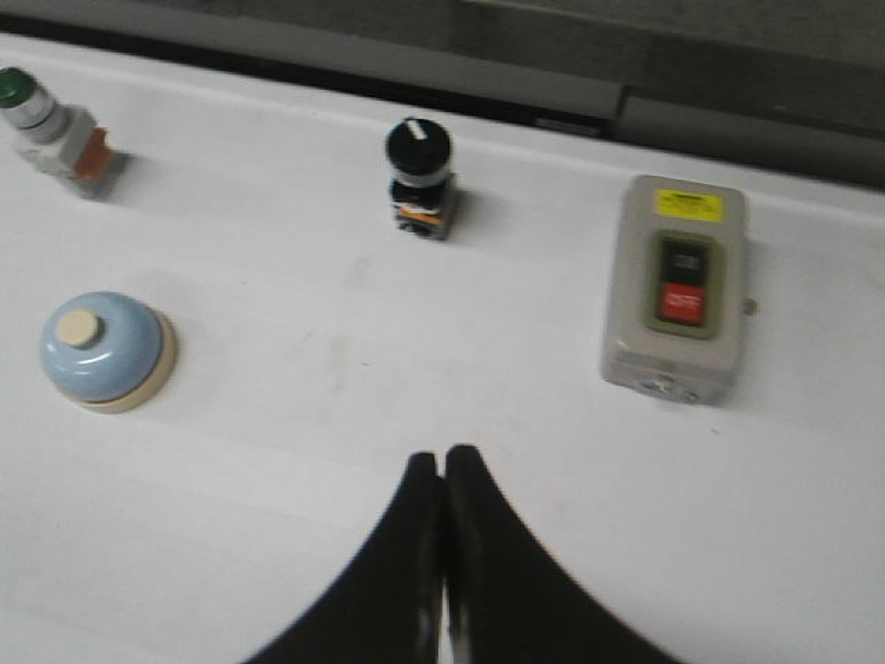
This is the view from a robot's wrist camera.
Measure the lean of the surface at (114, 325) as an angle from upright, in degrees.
65
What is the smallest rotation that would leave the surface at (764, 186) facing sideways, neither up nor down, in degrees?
90
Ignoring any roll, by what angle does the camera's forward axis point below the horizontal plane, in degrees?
68
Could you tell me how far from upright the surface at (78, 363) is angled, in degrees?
63
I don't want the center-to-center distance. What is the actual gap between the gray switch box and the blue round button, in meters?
0.224
